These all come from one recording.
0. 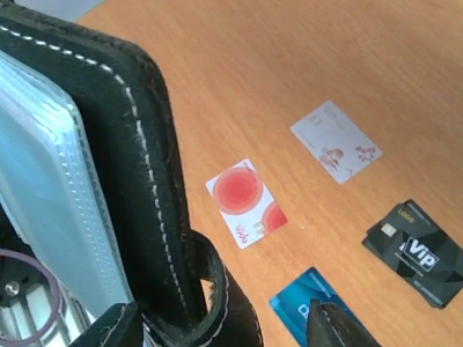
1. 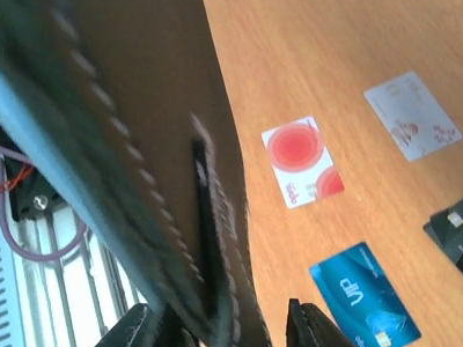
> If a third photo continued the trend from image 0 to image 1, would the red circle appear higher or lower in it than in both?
Higher.
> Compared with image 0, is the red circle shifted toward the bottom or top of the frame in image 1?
Top.
